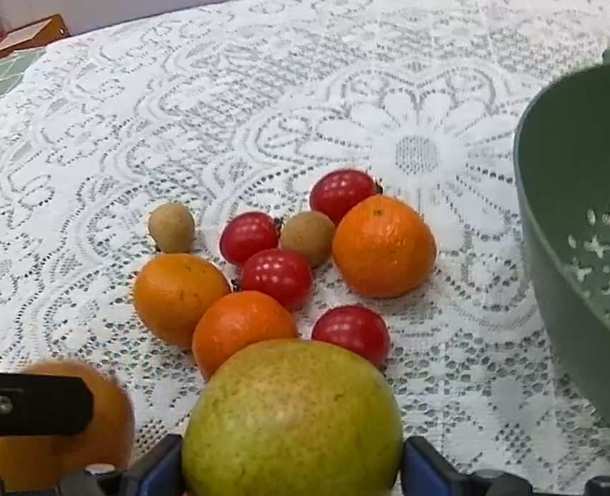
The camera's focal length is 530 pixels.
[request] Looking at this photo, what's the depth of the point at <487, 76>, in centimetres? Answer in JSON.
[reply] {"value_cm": 36.5}
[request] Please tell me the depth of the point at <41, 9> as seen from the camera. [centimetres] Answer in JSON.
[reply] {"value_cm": 178.1}
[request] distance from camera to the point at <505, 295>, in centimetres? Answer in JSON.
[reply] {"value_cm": 23.6}
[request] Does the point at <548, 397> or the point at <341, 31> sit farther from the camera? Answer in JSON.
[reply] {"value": "point at <341, 31>"}
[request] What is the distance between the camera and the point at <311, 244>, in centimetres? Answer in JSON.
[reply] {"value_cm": 25.5}
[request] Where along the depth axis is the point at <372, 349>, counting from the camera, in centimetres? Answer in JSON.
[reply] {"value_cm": 20.9}
